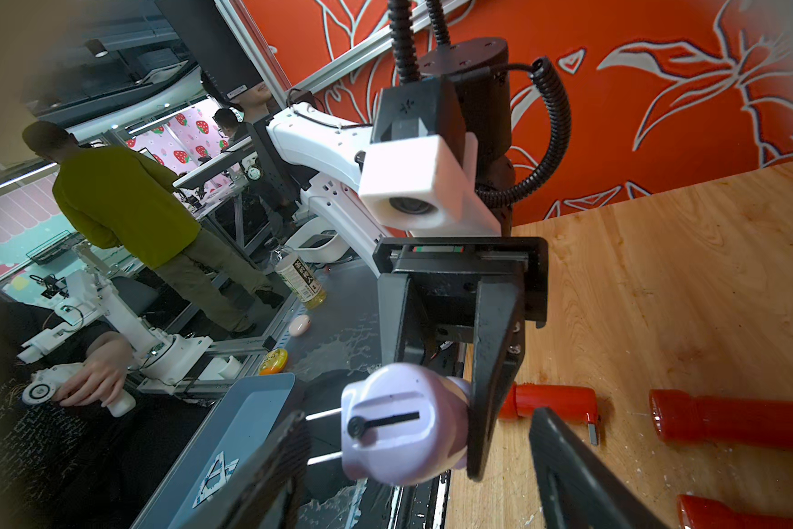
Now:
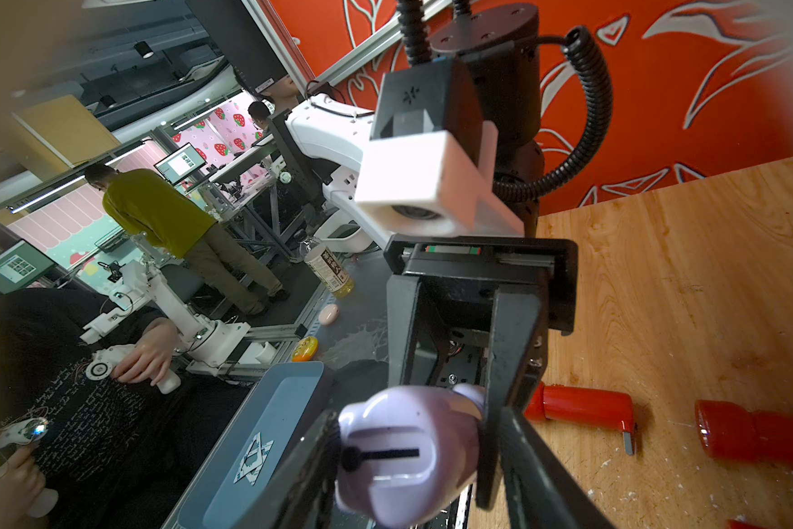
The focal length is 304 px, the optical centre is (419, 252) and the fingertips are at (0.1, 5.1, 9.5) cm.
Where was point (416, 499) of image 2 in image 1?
[418, 453]
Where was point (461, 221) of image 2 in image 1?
[451, 214]
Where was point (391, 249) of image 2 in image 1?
[380, 251]
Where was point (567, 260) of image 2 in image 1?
[539, 255]
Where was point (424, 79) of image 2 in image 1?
[418, 93]
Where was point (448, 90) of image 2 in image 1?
[438, 103]
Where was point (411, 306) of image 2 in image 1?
[402, 300]
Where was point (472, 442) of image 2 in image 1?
[463, 415]
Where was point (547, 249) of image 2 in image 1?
[521, 245]
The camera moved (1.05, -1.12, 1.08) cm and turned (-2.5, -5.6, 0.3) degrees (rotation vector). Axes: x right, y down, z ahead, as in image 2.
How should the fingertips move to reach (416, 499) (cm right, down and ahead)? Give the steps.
Same point in image 1: (418, 453)
Lens distortion: small
With the camera's turn undone = (418, 453) rotated by (2.5, 5.6, -0.3) degrees = (448, 435)
Parallax in y = 435 - 499 = -64 px
Pixels from centre = 435 - 252 = 183 px
Depth = (focal length * move down - pixels from centre * move ahead) / parallax = (304 * (-1.12) - 183 * 1.08) / (-64) = (-340.48 - 197.64) / (-64) = -538.12 / (-64) = 8.4 cm
Right of the camera: about -0.1 cm
Down from the camera: about 6.4 cm
Offset = (right, down, depth) - fingertips = (-0.1, 6.4, 8.4) - (0.1, 5.1, 9.5) = (-0.2, 1.3, -1.1) cm
If I closed now, would that point be between the fingertips? yes
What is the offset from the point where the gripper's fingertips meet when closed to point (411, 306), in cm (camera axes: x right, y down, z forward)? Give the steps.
Same point in image 1: (402, 300)
Lens distortion: small
With the camera's turn undone = (402, 300) rotated by (2.5, 5.6, -0.3) degrees = (432, 286)
Parallax in x = 432 - 411 = 21 px
Pixels from centre = 432 - 419 = 13 px
Depth = (focal length * move right - pixels from centre * move ahead) / parallax = (304 * 1.05 - 13 * 1.08) / 21 = (319.2 - 14.04) / 21 = 305.16 / 21 = 14.5 cm
Right of the camera: about -0.3 cm
Down from the camera: about 2.4 cm
Offset = (right, down, depth) - fingertips = (-0.3, 2.4, 14.5) - (0.1, 5.1, 9.5) = (-0.4, -2.7, 5.0) cm
If I closed now, would that point be between the fingertips? no
